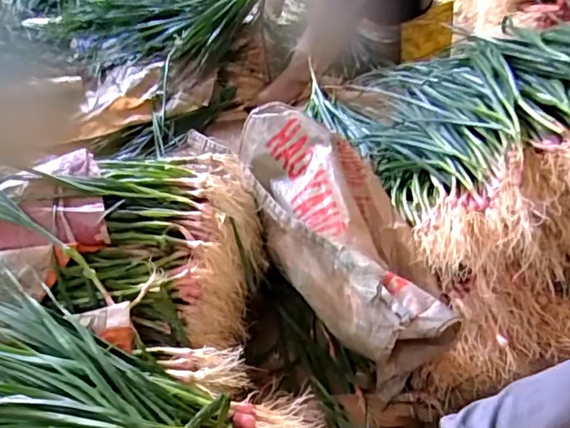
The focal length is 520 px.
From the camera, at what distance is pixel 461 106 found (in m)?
0.76

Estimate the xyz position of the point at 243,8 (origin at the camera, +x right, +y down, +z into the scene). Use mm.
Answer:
(-145, -714, 1812)

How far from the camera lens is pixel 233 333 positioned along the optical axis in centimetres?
69.6

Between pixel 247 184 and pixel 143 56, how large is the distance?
997 mm

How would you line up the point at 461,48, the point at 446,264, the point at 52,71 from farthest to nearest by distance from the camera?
the point at 52,71, the point at 461,48, the point at 446,264

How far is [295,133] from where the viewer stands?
2.723 feet

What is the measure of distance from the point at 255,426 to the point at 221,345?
152mm

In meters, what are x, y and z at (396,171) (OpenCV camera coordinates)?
(0.184, -0.069, 0.855)

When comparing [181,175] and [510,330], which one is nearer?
[510,330]

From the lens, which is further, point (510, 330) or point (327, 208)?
point (327, 208)

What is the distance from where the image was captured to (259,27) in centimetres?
171.3

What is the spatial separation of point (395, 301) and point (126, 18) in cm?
145.8

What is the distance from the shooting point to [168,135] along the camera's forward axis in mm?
1382

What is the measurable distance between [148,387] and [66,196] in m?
0.32

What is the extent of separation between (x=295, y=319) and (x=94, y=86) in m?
1.12

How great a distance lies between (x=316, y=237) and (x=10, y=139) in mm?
1259

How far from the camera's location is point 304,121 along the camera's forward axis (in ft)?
2.69

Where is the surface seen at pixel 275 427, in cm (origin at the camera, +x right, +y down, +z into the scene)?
(-1.0, 22.4, 54.6)

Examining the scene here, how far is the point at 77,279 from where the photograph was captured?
2.196 ft

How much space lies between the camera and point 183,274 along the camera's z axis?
66.3 cm

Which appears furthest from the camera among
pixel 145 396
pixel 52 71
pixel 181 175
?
pixel 52 71

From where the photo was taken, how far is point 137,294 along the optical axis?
670 mm

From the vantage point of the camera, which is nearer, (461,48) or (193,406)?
(193,406)
